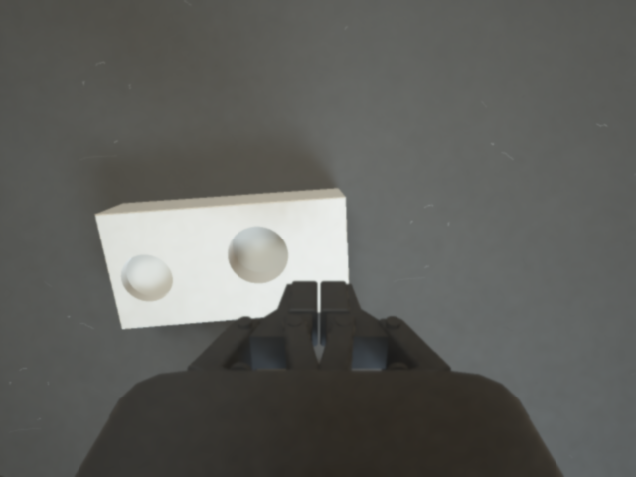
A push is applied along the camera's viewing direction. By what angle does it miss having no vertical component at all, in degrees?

74

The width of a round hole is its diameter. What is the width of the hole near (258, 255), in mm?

28

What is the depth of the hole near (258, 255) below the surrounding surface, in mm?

15

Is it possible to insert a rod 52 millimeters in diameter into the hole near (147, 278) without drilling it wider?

No.

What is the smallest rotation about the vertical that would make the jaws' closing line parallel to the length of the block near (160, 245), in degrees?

3

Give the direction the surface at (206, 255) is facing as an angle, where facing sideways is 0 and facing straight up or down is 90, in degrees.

90

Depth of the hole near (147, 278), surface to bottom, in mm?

6

